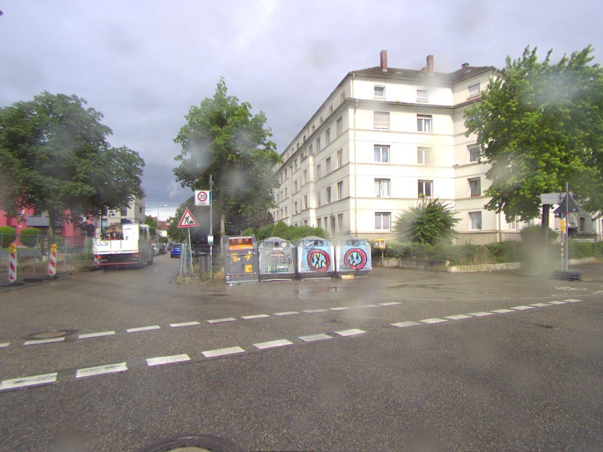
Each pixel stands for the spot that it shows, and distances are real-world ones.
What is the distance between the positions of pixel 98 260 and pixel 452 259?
20066 mm

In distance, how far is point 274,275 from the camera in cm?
1433

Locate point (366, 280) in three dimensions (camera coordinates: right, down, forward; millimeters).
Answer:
(2580, 2109, 14939)

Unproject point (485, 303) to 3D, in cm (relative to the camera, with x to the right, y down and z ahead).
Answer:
(398, 162, 823)

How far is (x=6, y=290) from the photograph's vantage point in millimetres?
14119

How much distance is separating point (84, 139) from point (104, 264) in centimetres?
810

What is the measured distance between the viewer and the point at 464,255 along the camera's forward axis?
17.7 m

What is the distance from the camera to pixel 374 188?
3490cm

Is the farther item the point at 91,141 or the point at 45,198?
the point at 91,141

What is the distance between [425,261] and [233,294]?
9121 mm

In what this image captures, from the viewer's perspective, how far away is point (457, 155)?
36.1 m

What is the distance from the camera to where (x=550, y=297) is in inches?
368

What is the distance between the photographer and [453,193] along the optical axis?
36345 mm

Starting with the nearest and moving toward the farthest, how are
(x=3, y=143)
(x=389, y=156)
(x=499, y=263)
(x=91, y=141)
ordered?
1. (x=499, y=263)
2. (x=3, y=143)
3. (x=91, y=141)
4. (x=389, y=156)

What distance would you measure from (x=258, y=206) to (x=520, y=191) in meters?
12.3

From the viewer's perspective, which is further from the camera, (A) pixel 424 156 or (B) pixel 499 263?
(A) pixel 424 156

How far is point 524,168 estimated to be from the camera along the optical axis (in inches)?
719

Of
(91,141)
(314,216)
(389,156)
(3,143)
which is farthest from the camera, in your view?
(314,216)

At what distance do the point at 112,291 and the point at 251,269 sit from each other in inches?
499

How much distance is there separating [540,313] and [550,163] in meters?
13.4

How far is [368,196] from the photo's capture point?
3426 centimetres

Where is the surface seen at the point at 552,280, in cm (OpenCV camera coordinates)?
(828, 175, 1267)
